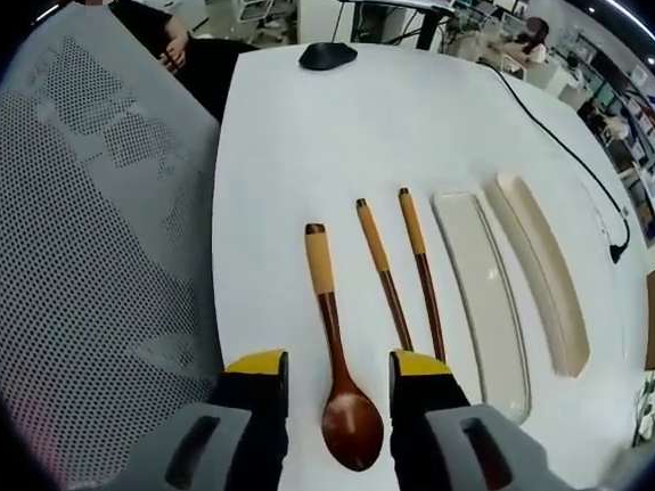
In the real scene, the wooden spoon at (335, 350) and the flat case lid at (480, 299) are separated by five inches, point to point.
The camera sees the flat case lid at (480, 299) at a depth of seven inches.
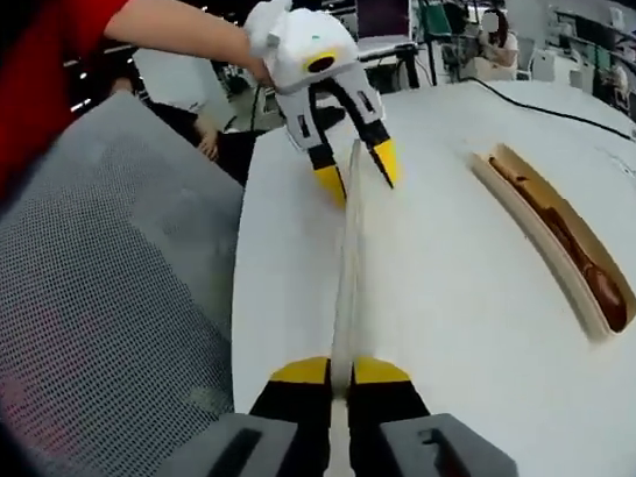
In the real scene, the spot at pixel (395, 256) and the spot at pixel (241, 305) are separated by six inches, point to point.
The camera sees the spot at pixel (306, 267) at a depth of nine inches.
